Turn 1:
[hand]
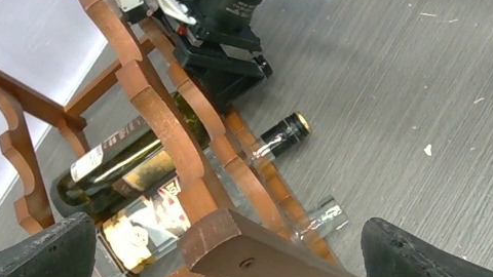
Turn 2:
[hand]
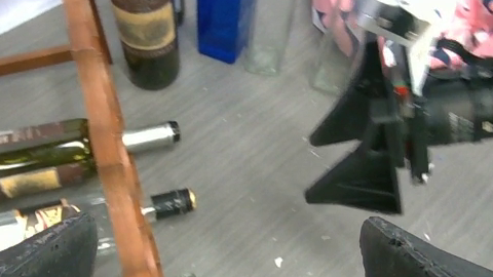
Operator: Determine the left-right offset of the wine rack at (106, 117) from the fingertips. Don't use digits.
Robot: left eighty-five millimetres
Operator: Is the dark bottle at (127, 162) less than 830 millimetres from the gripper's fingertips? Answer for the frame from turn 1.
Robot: yes
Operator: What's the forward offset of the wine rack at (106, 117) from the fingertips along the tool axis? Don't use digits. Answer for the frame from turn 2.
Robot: one hundred forty millimetres
